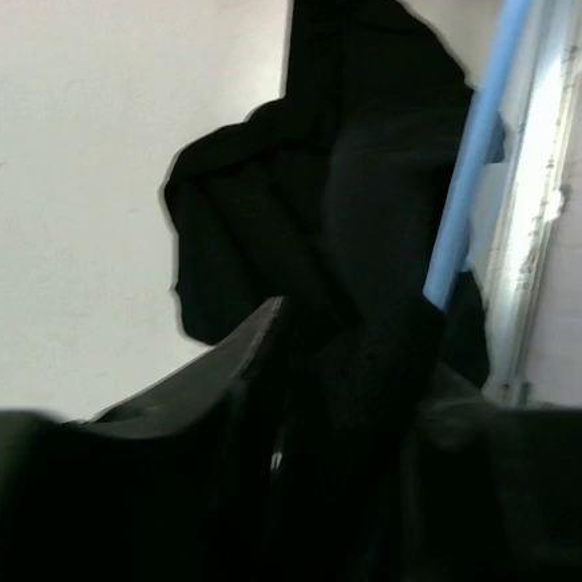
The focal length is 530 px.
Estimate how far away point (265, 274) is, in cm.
45.6
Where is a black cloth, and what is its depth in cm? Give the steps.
Location: (309, 201)
Edges: (244, 317), (417, 20)
Span in pixels = sqrt((417 - 244)^2 + (317 - 20)^2) = 344 px
Actual span: about 28.6 cm
Distance from the camera = focal length * actual span / span in pixels = 530 * 28.6 / 344 = 44.1 cm
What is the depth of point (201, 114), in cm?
51.3
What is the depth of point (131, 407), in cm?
8.3
